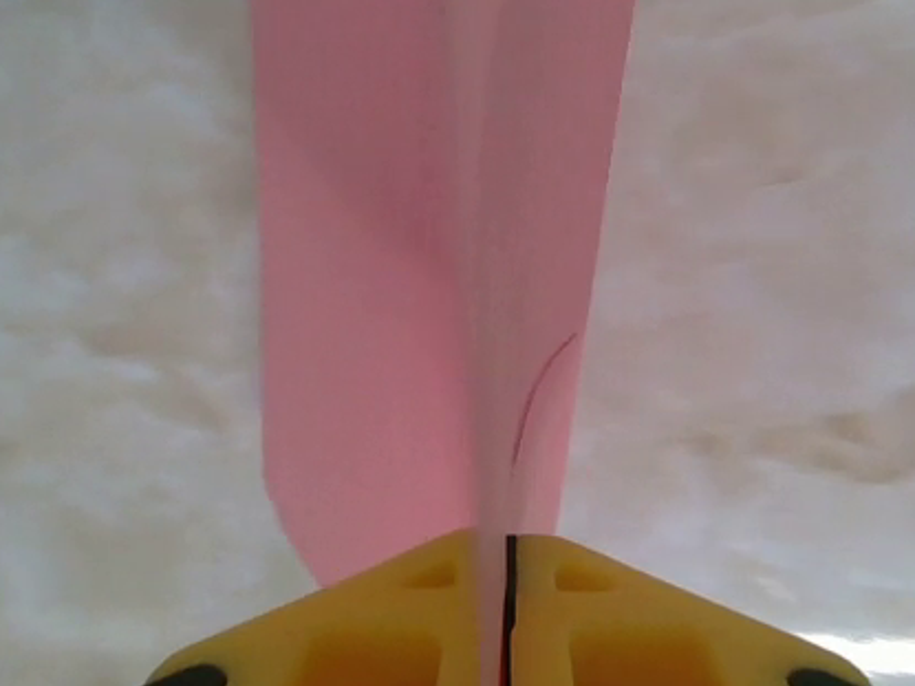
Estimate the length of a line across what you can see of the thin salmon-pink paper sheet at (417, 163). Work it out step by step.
Physical size ≈ 9.9 cm
Edges: (259, 163), (607, 163)
Size in pixels = 607 - 259 = 348 px
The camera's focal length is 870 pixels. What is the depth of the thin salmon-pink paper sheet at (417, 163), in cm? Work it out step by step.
Depth = focal length · physical size / size in pixels = 870 · 9.9 / 348 = 24.8 cm
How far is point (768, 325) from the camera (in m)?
0.233
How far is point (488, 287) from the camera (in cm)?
24.4
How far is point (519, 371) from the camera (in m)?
0.245
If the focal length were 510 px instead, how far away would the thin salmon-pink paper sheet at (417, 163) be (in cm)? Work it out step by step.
Depth = focal length · physical size / size in pixels = 510 · 9.9 / 348 = 14.5 cm
